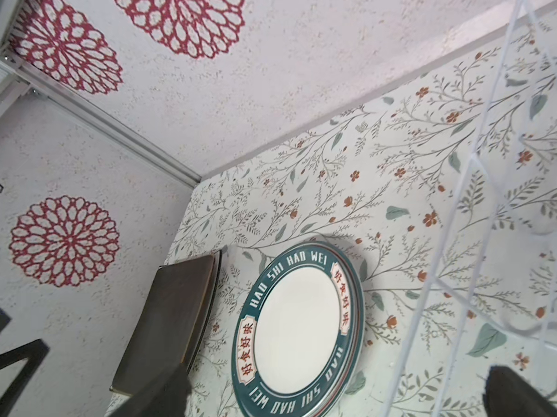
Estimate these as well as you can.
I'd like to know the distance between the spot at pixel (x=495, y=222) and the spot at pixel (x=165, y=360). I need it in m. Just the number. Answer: 0.488
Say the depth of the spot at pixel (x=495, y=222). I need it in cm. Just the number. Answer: 26.1
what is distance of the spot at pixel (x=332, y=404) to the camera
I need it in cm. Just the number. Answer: 28.2
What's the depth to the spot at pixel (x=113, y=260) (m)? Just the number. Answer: 0.760
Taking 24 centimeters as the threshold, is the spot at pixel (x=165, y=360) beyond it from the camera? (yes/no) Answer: yes
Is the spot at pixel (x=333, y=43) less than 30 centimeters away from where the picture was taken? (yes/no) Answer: no
